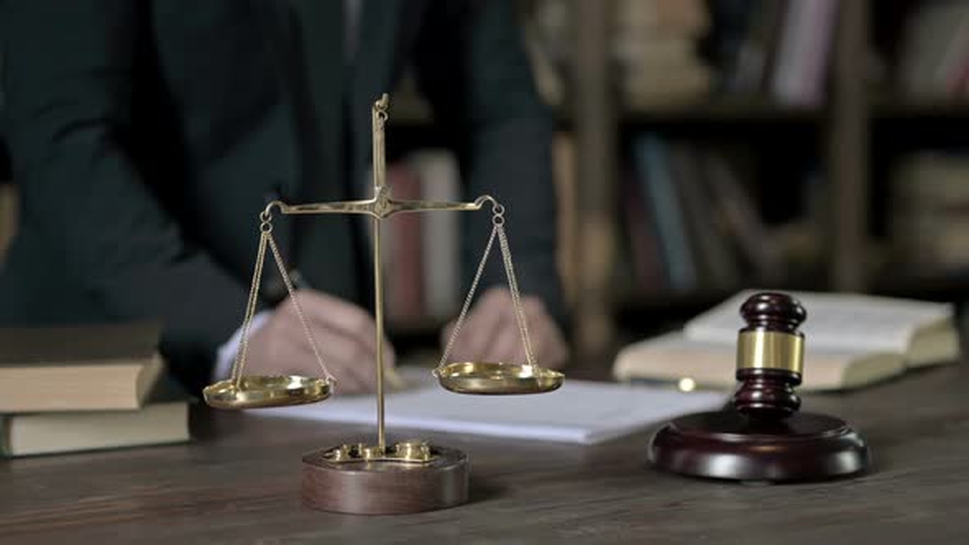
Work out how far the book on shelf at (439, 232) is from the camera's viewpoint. About 7.8 ft.
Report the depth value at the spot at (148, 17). About 5.1 ft.
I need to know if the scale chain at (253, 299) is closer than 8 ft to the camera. Yes.
